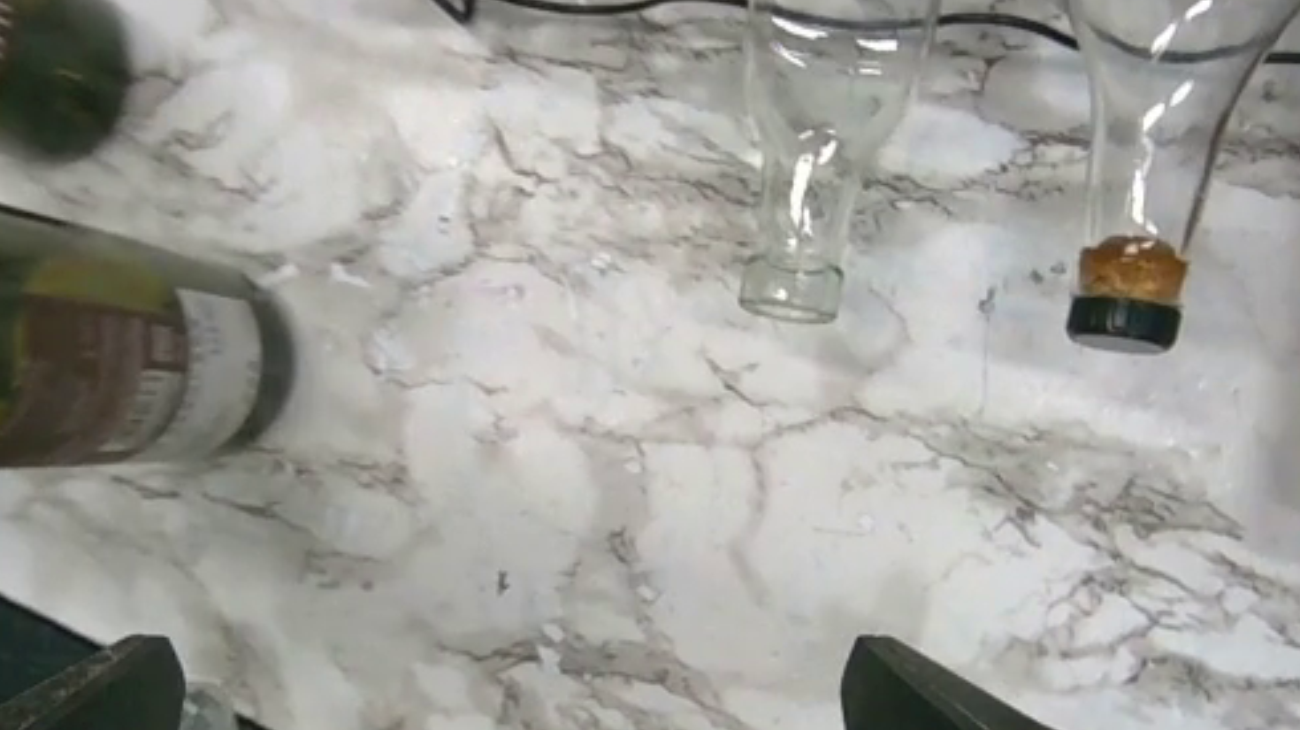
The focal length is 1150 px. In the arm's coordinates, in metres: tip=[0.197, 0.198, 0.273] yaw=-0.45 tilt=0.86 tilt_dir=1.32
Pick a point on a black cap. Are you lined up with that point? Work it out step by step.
Black cap: at (1123, 325)
Where the gripper would land if lowered straight down: (712, 540)
Offset right in the picture ≈ 0.118 m
Offset up in the picture ≈ 0.063 m
Picture right, in the arm's axes = (cos(yaw), sin(yaw)) = (cos(-0.45), sin(-0.45)) = (0.900, -0.435)
Picture up, in the arm's axes = (-sin(yaw), cos(yaw)) = (0.435, 0.900)
Move = offset right × picture right + offset up × picture up = 0.118 × (0.900, -0.435) + 0.063 × (0.435, 0.900) = (0.134, 0.005) m
New position = tip + move = (0.197, 0.198) + (0.134, 0.005) = (0.331, 0.203) m
Length of the move = √(0.134² + 0.005²) = 0.134 m
Lined up (within 0.02 m)? 0.134 ≥ 0.02, so no
